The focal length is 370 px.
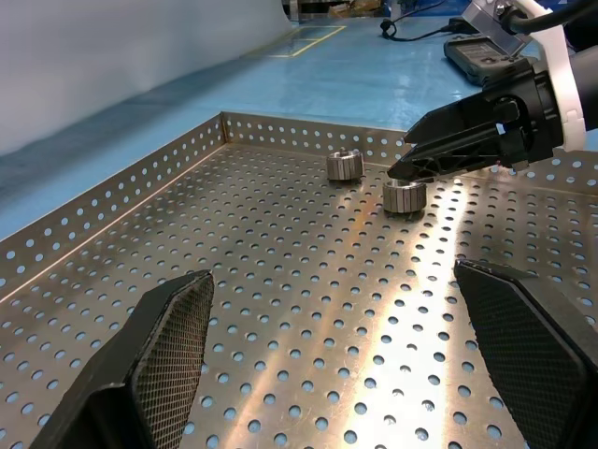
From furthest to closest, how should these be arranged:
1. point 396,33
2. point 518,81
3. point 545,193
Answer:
point 396,33 > point 545,193 > point 518,81

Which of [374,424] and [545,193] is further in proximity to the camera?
[545,193]

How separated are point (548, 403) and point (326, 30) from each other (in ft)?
3.725

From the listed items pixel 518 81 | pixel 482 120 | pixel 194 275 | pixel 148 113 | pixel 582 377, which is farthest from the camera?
pixel 148 113

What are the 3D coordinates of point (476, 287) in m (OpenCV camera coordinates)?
(0.045, 0.015, 0.094)

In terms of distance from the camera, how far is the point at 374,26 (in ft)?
3.383

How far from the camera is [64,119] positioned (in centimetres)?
55.7

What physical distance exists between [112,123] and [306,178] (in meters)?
0.358

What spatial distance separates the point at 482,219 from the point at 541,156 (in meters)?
0.078

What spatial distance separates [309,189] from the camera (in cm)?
35.2

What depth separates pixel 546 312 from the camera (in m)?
0.069

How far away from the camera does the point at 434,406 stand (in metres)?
0.179

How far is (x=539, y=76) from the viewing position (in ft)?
0.685

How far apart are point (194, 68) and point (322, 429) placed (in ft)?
2.540

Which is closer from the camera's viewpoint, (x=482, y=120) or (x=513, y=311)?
(x=513, y=311)

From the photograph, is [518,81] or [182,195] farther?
[182,195]

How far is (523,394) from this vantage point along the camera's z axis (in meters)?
0.075

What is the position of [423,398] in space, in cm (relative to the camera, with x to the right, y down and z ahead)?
(6.2, 8.5, 18.3)

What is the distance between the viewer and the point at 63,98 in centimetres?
55.0

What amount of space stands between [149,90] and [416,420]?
2.303ft

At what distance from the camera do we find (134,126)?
535 mm

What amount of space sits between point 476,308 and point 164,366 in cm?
7.5

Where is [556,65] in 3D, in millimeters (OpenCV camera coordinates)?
(140, -89, 199)
